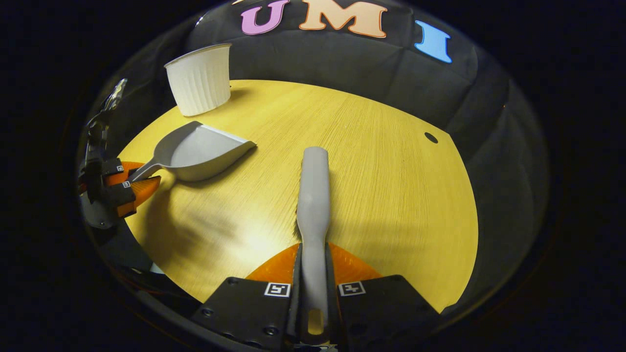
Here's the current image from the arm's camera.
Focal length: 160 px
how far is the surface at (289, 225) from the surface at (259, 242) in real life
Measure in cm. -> 3.8 cm
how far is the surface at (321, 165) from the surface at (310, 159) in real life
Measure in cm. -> 1.6 cm
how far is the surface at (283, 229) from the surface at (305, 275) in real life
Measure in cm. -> 7.2 cm
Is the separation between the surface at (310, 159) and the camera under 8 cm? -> no
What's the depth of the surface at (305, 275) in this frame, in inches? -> 3.6 in
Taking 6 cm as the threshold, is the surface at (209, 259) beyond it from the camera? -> yes
